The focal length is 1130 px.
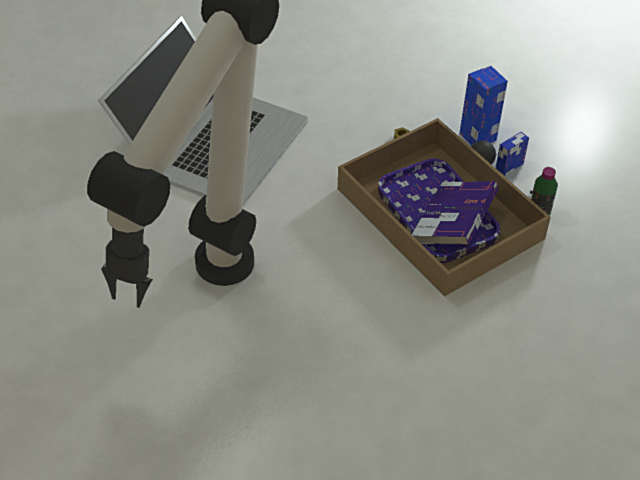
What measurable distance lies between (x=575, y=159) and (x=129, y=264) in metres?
1.220

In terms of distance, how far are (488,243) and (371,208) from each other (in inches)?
10.90

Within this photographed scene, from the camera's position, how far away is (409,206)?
104.56 inches

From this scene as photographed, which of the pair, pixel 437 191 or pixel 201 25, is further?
pixel 201 25

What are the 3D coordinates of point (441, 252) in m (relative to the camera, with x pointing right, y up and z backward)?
(0.274, -0.028, -2.562)

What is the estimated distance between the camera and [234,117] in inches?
87.34

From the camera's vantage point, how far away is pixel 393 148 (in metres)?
2.717

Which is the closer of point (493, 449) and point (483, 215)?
point (493, 449)

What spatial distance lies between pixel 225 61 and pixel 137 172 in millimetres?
268

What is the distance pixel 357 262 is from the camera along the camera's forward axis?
254.5cm

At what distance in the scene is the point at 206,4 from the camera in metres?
2.086

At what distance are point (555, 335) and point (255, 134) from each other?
89.4 cm

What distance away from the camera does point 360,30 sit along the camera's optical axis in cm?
310.6

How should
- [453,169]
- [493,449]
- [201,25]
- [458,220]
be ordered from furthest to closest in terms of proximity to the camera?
[201,25] > [453,169] > [458,220] > [493,449]

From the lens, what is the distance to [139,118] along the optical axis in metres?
2.686

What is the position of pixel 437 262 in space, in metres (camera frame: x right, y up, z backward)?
(0.254, -0.049, -2.450)

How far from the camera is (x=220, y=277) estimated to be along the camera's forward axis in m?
2.466
